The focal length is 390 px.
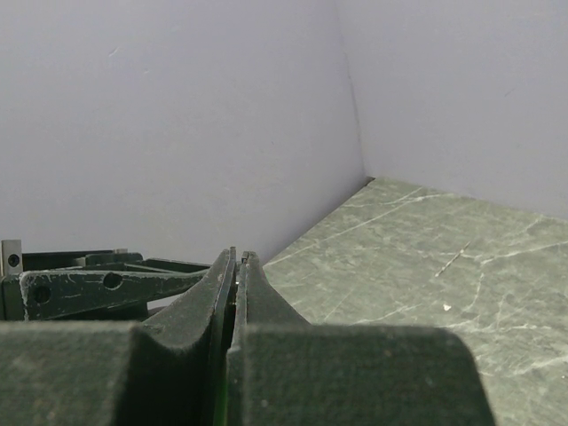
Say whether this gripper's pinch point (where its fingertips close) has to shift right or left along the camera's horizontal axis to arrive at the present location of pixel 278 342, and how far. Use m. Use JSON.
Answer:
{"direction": "right", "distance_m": 0.017}

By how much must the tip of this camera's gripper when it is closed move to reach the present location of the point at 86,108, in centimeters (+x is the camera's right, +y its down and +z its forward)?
(-26.3, -16.6, 37.4)

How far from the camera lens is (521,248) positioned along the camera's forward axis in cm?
64.5

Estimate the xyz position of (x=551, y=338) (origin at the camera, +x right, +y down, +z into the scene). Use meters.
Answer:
(0.337, 0.159, 0.510)

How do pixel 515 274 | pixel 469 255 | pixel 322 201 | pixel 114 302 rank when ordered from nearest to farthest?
1. pixel 114 302
2. pixel 515 274
3. pixel 469 255
4. pixel 322 201

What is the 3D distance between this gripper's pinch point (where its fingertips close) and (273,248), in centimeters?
67.9

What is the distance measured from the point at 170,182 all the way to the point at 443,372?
2.099 ft

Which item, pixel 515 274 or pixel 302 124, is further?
pixel 302 124

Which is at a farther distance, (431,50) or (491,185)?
(491,185)

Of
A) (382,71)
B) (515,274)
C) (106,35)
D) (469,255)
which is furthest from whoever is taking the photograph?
(382,71)

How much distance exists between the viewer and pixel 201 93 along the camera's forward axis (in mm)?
630

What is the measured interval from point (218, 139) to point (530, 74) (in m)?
0.496

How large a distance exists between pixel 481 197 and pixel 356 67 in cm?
36.2

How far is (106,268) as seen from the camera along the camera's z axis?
202 mm

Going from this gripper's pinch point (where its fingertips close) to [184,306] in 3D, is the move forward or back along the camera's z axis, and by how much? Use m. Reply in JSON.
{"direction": "back", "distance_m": 0.060}

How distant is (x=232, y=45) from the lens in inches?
25.37

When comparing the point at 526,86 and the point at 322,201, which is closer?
the point at 526,86

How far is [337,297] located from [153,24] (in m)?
0.518

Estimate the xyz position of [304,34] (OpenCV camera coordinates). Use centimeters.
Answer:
(3.8, -34.2, 73.7)

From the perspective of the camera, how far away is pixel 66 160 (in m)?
0.521

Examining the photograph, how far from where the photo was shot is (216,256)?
0.735 metres

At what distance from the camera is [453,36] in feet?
2.129

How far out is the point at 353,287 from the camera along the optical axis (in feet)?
2.183

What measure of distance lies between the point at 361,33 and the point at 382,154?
0.266 metres

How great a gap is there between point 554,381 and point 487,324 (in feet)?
0.317

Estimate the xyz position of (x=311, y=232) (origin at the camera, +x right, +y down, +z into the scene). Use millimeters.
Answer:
(57, 42, 824)

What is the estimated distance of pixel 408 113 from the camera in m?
0.786
